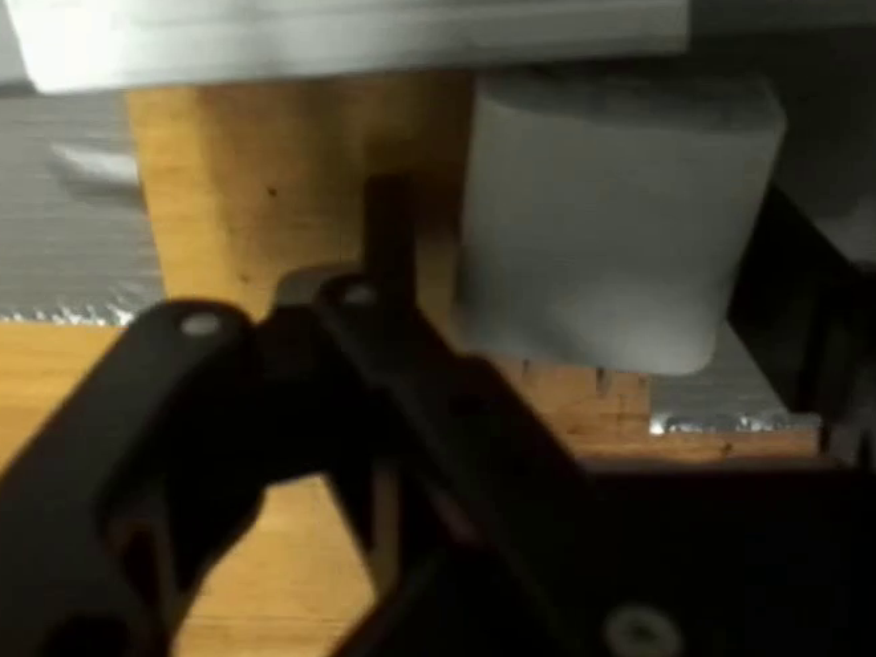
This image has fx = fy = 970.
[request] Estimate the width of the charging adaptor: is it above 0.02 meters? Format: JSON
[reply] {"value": true}
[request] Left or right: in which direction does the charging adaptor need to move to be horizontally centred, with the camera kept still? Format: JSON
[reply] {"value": "left"}
